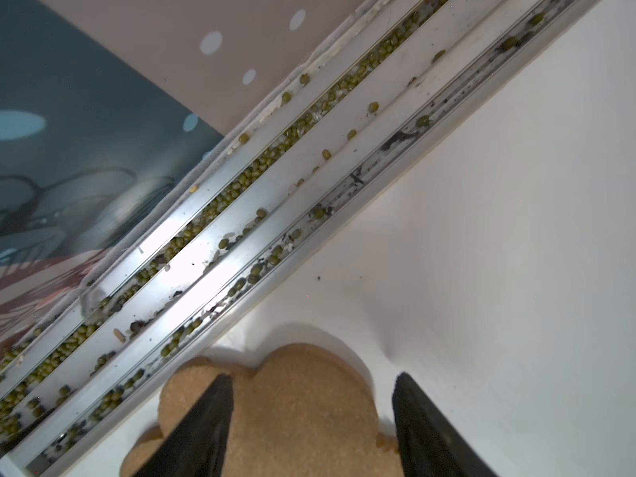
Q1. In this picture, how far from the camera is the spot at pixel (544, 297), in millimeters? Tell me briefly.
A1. Depth: 104 millimeters.

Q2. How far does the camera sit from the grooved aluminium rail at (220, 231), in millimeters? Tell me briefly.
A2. Maybe 149 millimeters.

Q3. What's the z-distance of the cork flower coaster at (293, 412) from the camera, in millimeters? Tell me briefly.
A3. Close to 103 millimeters.

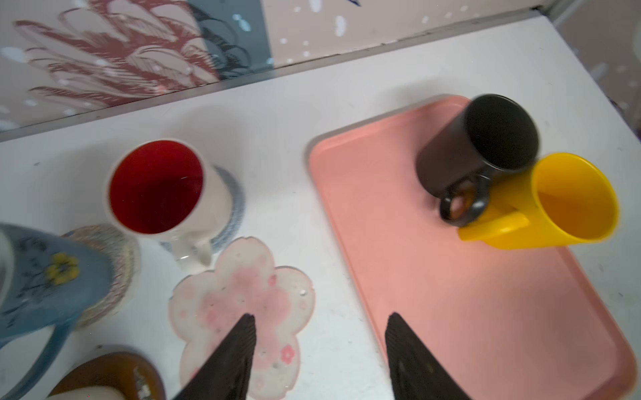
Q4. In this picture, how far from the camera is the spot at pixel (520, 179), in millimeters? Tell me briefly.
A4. Depth: 216 millimeters.

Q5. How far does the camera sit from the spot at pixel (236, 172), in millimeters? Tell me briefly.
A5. Maybe 292 millimeters.

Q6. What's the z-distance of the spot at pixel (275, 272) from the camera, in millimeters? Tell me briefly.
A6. Close to 260 millimeters.

